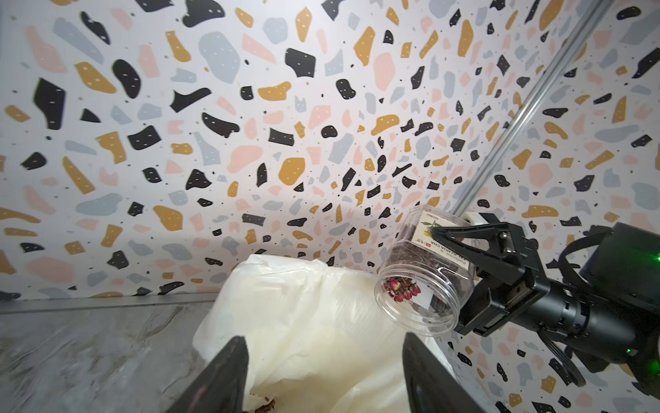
**Trimming one side off the image so that the jar is cut out, which side goes, the left or right?
1. left
2. right**
2

**To slide the jar toward the centre of the photo, which side of it should I push, right or left?
1. left
2. right**
2

